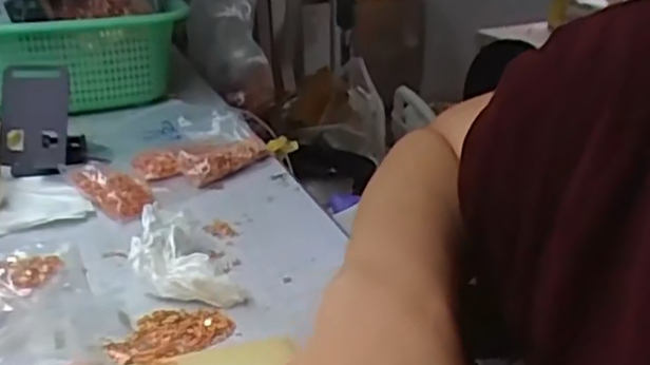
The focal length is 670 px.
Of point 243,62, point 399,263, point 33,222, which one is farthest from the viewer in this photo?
point 243,62

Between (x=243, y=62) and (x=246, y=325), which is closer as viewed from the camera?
(x=246, y=325)

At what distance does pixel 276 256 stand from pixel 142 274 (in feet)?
0.28

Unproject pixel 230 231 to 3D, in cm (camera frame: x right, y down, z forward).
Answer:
(-6.4, 3.3, 45.9)

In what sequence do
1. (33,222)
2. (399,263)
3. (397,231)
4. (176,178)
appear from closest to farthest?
(399,263) < (397,231) < (33,222) < (176,178)

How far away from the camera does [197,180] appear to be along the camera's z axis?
1.718 ft

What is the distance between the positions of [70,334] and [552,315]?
0.780 ft

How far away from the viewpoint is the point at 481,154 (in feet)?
1.04

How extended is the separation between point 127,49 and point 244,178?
214 millimetres

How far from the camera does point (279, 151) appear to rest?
58.8cm

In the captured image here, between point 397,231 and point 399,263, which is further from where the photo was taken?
point 397,231

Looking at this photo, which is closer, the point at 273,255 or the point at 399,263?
the point at 399,263

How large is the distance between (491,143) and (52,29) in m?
0.46

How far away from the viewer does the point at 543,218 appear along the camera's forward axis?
296mm

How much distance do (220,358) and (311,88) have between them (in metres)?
0.62

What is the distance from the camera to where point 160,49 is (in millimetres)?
700

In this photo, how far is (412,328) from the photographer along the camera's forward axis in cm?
24.5

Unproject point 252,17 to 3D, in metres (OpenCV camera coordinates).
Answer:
(-0.099, -0.226, 0.923)

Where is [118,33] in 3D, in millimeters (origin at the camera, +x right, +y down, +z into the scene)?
(-195, -141, 637)

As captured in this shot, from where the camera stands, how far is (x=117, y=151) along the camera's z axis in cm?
57.9

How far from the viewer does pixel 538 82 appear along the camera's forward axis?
0.32 metres

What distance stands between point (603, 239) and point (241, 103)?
0.60 meters

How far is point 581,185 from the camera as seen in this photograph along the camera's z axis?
28.5cm
